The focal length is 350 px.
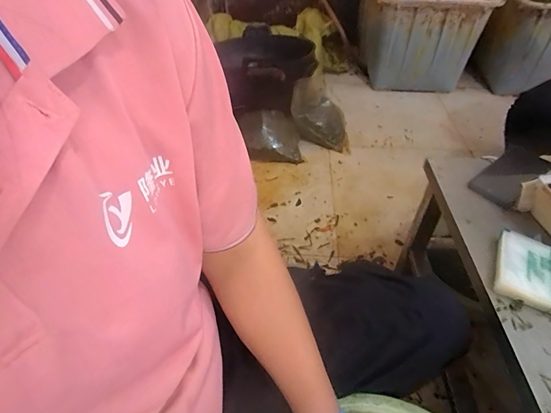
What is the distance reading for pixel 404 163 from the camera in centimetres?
146.5

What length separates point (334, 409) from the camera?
37.9 cm

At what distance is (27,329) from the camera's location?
185mm

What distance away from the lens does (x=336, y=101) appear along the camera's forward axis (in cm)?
186.6

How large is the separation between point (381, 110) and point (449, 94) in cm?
44.6

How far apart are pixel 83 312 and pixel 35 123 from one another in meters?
0.110

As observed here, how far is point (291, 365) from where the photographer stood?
0.383 metres

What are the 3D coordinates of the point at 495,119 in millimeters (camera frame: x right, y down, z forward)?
(1080, -428, 1710)

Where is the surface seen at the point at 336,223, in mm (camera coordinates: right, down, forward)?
(212, 58, 1212)

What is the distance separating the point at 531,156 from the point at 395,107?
983 mm

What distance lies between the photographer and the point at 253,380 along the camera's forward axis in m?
0.498

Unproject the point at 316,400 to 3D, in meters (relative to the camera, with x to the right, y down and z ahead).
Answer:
(0.044, 0.207, 0.375)

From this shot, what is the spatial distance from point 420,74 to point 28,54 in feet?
6.709

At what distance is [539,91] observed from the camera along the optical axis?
3.474 feet

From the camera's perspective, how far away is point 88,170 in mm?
197

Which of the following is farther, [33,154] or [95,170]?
[95,170]

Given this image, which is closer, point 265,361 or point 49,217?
point 49,217

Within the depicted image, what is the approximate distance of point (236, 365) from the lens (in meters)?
0.502

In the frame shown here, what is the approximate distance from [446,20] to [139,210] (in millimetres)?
2007

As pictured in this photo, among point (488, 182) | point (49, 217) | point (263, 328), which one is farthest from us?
point (488, 182)

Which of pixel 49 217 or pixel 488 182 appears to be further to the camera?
pixel 488 182

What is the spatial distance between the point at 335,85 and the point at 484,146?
86.8 cm

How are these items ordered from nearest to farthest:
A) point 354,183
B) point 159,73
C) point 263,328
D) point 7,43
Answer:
point 7,43 < point 159,73 < point 263,328 < point 354,183
